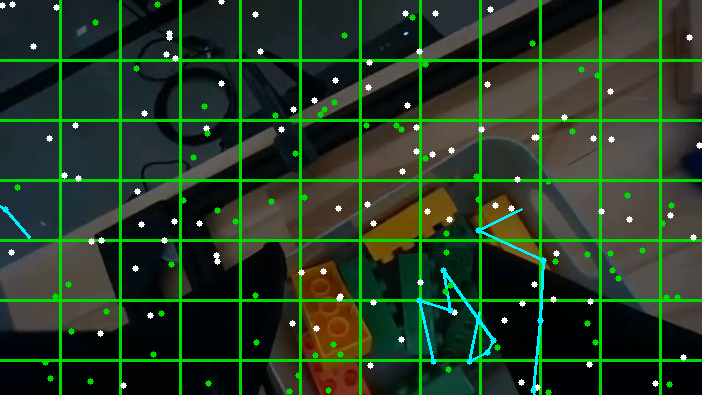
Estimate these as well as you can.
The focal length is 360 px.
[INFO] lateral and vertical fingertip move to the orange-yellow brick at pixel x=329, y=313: Left 2.5 centimeters and down 8.6 centimeters.
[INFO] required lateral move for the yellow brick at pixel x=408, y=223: Right.
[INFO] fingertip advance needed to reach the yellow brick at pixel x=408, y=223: 11.8 centimeters.
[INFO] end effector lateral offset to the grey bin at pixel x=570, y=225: Right 10.4 centimeters.
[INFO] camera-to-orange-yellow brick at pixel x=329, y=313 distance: 22.2 centimeters.
